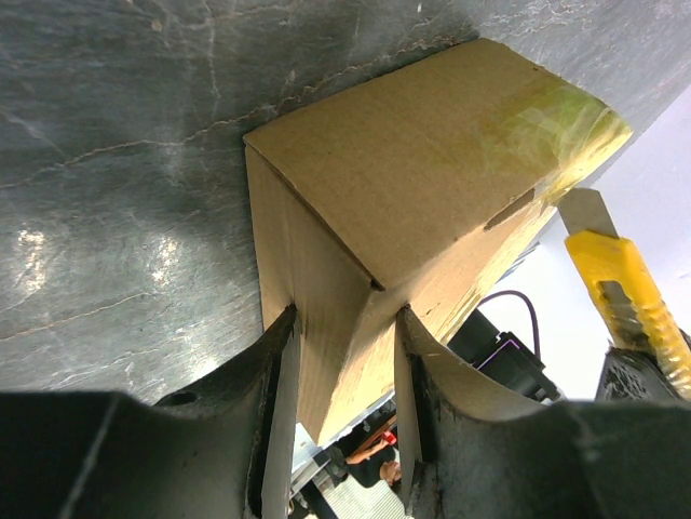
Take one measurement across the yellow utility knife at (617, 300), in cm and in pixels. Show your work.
Real span ≈ 2.0 cm
Edge pixels: (598, 311), (653, 282)
Span in pixels = √((653 − 598)² + (311 − 282)²) = 62 px
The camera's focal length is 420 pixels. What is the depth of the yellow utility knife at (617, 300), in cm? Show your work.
Distance from the camera = focal length × real span / span in pixels = 420 × 2.0 / 62 = 13.5 cm
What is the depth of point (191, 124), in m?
0.088
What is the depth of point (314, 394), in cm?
16.3
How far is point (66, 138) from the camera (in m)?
0.073
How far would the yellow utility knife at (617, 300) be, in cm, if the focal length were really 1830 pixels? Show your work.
Distance from the camera = focal length × real span / span in pixels = 1830 × 2.0 / 62 = 59.0 cm
